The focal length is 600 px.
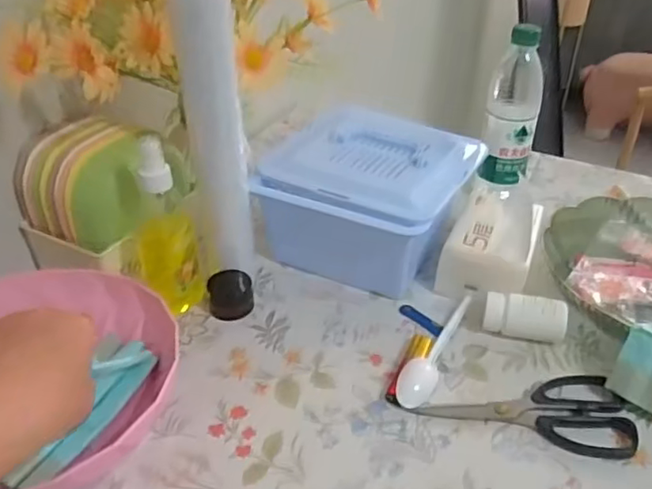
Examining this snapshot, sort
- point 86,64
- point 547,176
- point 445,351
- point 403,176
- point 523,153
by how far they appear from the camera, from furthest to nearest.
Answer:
point 547,176, point 523,153, point 403,176, point 445,351, point 86,64

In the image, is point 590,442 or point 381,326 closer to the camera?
point 590,442

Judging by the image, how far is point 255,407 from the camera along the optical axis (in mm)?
525

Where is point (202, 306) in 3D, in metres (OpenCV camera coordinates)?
(-0.129, 0.065, 0.640)

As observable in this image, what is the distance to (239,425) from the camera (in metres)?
0.509

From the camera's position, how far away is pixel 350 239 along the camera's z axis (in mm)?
691

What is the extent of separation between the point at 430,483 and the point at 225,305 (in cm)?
26.4

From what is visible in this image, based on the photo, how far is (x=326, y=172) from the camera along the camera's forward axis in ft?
2.131

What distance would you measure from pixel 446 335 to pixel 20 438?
0.377 m

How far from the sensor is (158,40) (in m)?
0.562

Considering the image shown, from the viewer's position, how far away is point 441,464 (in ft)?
1.561

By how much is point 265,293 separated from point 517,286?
0.262 metres

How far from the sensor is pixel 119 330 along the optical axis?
0.586 m

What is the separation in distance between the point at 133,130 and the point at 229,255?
168mm

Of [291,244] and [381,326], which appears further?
[291,244]

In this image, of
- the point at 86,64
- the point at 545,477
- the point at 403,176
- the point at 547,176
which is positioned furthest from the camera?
the point at 547,176

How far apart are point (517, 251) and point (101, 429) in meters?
0.410

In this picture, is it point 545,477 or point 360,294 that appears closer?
point 545,477

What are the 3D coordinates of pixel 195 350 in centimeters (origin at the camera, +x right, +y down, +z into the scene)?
(-12.3, 10.1, 58.0)

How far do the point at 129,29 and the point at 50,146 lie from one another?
0.147m

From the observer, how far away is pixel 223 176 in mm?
591

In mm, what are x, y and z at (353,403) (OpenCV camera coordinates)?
(24, 139, 527)

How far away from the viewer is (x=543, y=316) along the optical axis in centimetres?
56.7
